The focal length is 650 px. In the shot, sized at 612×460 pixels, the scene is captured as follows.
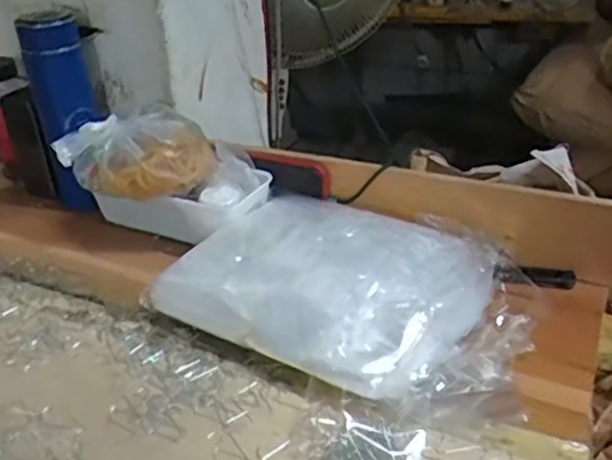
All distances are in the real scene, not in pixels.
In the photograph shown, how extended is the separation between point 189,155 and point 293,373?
0.840 feet

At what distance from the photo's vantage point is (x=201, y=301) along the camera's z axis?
57.2 cm

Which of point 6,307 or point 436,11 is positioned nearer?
point 6,307

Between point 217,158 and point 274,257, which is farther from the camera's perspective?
point 217,158

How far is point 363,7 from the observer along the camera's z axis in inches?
52.31

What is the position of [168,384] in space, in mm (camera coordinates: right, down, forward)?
(-112, 126, 529)

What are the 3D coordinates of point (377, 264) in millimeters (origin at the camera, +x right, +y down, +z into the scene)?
(61, 30, 554)

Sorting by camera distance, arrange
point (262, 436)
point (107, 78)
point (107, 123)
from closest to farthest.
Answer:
point (262, 436), point (107, 123), point (107, 78)

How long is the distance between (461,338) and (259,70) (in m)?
0.49

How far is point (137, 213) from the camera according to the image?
2.251 ft

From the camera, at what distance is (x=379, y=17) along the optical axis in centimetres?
136.4

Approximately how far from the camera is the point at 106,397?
522 millimetres

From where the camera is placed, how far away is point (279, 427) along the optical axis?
19.18 inches

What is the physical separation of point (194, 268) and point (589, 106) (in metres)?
1.31

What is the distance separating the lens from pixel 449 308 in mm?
532

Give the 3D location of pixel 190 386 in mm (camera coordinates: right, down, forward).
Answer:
(-93, 126, 525)

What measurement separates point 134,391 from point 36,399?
0.256ft

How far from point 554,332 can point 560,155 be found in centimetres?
59.8

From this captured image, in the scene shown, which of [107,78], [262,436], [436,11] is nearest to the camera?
[262,436]

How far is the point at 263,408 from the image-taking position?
50.7 centimetres

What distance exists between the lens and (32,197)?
2.687 ft

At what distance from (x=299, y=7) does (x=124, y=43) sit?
0.43 m

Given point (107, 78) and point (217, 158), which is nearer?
point (217, 158)
